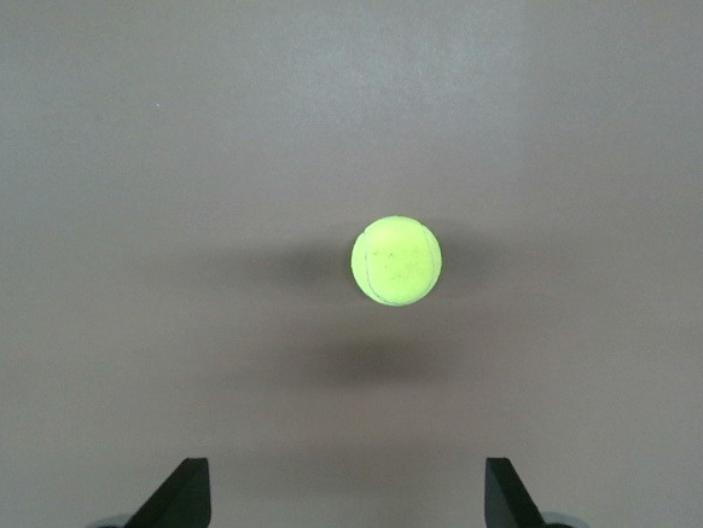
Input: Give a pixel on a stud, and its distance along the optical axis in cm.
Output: I'd need a view that shows the stud, and this one doesn't.
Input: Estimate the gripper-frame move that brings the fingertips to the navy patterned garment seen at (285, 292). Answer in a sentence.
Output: I can't see the navy patterned garment here.
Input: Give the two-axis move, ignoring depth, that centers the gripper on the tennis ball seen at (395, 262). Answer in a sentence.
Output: Lining up the fingers on the tennis ball seen at (395, 262) means moving them 2.2 centimetres to the right and 6.6 centimetres up.
